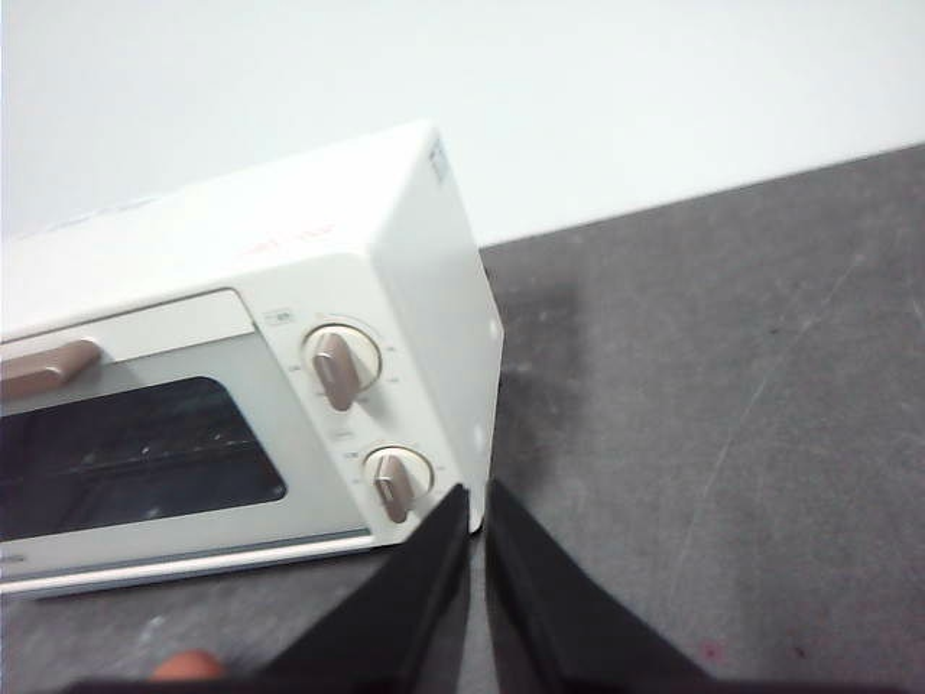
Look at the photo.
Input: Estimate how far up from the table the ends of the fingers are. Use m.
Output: 0.203 metres
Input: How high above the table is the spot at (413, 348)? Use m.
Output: 0.146 metres
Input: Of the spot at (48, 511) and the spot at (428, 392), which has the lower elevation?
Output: The spot at (48, 511)
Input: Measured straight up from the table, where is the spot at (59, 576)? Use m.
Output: 0.030 metres
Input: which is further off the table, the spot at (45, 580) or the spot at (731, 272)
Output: The spot at (45, 580)
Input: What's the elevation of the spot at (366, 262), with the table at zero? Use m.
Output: 0.194 metres
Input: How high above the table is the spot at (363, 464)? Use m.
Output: 0.086 metres
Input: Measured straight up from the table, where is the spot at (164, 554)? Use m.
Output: 0.037 metres
